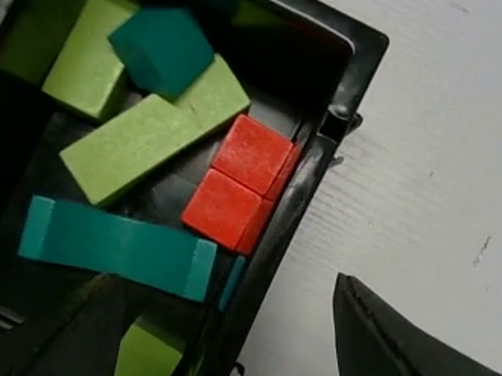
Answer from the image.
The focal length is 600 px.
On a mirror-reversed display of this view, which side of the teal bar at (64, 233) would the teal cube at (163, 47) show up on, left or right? Left
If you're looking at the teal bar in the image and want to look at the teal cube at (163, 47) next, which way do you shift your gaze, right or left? Right
